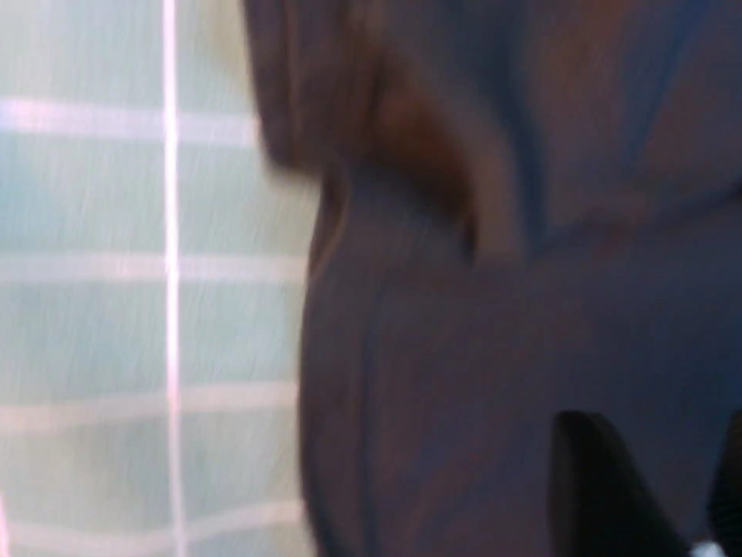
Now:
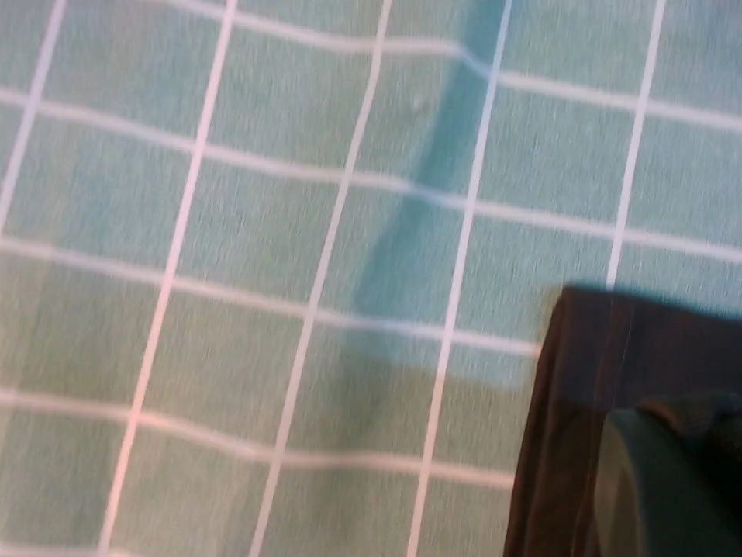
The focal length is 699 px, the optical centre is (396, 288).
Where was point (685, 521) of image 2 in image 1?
on the gripper
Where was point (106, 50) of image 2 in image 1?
out of view
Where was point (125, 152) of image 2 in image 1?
out of view
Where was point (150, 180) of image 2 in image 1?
out of view
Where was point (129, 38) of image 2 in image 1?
out of view
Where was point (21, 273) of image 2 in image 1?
out of view
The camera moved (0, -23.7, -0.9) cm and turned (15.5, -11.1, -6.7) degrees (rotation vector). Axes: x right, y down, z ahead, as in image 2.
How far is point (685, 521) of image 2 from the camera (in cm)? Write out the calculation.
Same point in image 1: it moves with the camera, so can't triangulate
Estimated depth ~ 8.6 cm
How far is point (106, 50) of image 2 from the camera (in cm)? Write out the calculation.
Same point in image 1: out of view, so can't triangulate
Estimated depth ~ 19.9 cm
